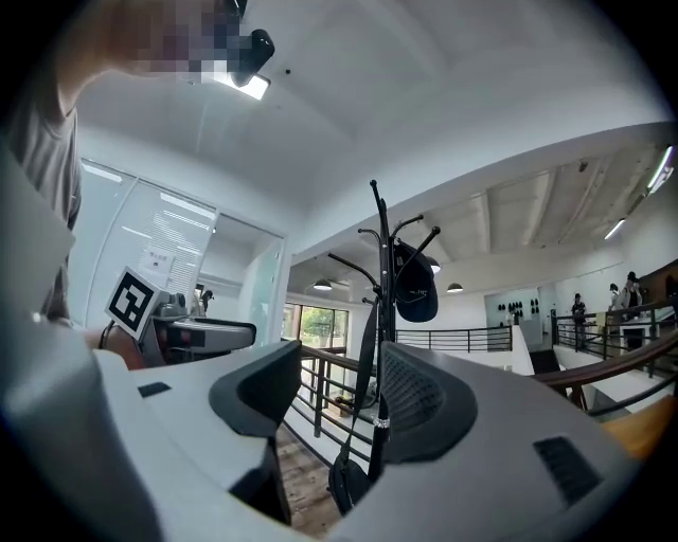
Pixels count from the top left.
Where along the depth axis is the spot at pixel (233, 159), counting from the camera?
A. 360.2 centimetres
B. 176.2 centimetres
B. 176.2 centimetres
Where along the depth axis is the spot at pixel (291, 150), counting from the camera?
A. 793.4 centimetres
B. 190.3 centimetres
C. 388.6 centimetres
B. 190.3 centimetres
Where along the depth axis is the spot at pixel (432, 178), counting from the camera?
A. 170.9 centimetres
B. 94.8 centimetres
B. 94.8 centimetres
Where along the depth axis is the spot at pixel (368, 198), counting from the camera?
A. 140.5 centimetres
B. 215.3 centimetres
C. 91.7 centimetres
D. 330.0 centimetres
A. 140.5 centimetres
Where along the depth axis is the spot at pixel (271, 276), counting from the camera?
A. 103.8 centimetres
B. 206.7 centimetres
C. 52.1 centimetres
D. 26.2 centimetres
B. 206.7 centimetres
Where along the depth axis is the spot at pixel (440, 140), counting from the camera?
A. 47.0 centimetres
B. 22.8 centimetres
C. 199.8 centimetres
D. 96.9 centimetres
D. 96.9 centimetres
